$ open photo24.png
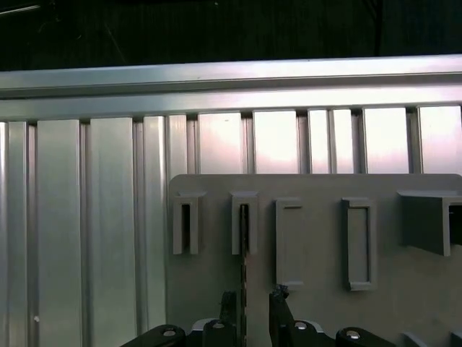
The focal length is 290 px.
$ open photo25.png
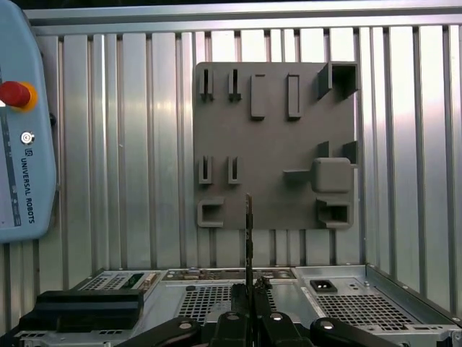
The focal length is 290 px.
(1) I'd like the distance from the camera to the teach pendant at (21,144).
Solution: The depth of the teach pendant at (21,144) is 34.0 centimetres.
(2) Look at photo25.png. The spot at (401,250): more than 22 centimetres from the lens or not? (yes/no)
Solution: yes
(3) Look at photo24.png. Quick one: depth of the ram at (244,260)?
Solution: The range from the camera to the ram at (244,260) is 18.0 centimetres.
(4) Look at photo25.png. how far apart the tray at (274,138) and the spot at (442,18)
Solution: The distance from the tray at (274,138) to the spot at (442,18) is 27.5 centimetres.
